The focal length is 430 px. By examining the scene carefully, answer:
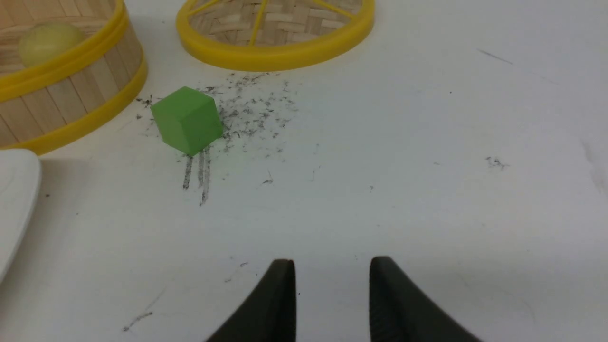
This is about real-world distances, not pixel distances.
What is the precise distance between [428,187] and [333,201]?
65 mm

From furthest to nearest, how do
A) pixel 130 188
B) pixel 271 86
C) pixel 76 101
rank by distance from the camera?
1. pixel 271 86
2. pixel 76 101
3. pixel 130 188

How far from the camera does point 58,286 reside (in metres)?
0.252

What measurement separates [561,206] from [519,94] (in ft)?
0.419

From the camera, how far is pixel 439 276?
24.0cm

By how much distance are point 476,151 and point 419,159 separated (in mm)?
42

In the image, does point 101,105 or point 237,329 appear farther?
point 101,105

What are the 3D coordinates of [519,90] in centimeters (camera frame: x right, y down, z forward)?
(17.3, -7.4, 36.4)

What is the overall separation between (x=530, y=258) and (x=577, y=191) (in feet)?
0.226

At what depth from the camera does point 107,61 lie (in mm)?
355

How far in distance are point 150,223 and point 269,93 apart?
0.164 m

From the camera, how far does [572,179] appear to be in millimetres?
286

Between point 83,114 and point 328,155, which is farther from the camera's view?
point 83,114

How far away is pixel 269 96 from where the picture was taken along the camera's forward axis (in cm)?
38.4

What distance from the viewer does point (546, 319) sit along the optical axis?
217 millimetres

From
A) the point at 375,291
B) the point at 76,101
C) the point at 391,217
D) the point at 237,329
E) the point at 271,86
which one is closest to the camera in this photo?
the point at 237,329

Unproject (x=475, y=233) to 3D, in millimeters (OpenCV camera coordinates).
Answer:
(98, 33, 259)

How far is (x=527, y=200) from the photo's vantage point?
0.904 ft

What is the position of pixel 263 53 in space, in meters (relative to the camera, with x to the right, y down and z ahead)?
(-0.047, -0.118, 0.406)

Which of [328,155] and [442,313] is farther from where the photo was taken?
[328,155]

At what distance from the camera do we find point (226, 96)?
390 mm

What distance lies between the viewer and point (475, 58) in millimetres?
407

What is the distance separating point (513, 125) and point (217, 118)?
0.749 feet
